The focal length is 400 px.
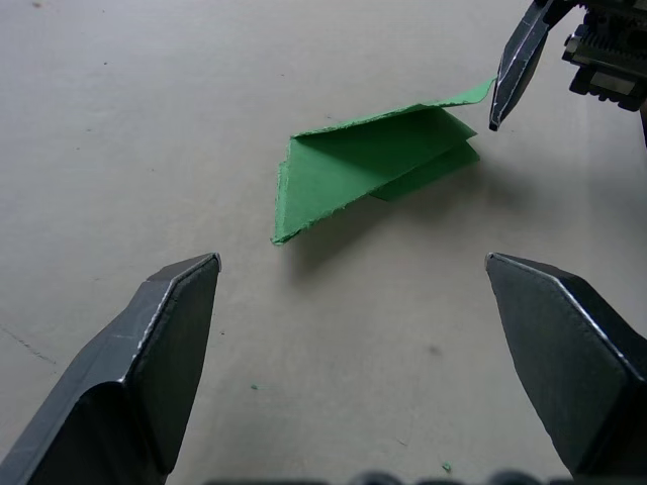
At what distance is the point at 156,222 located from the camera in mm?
137

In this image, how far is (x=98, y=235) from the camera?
127 mm

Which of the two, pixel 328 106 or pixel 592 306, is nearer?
pixel 592 306

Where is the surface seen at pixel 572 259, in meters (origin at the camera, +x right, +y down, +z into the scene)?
(0.126, 0.009, 0.199)

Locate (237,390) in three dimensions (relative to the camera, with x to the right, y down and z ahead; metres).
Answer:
(-0.025, 0.042, 0.113)

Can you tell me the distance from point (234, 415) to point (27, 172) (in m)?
0.11

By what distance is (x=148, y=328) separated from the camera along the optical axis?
6.4cm

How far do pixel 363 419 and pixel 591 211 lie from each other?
19.0cm

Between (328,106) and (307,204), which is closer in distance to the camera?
(307,204)

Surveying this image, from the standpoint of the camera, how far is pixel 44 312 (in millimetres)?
110

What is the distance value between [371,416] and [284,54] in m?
0.19

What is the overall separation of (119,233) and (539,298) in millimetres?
122

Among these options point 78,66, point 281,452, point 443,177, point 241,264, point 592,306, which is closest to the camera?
point 592,306

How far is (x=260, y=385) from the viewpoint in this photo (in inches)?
4.58

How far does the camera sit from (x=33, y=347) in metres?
0.10

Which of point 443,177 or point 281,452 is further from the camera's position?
point 443,177

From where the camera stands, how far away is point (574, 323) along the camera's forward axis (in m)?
0.07

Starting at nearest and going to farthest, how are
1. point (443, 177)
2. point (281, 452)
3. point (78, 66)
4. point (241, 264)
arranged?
1. point (281, 452)
2. point (241, 264)
3. point (78, 66)
4. point (443, 177)

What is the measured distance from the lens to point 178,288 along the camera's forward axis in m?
0.07

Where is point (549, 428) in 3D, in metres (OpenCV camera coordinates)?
(0.044, 0.036, 0.076)

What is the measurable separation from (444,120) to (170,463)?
0.670 ft

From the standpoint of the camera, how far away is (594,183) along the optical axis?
0.795 feet

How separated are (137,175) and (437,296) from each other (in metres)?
0.12
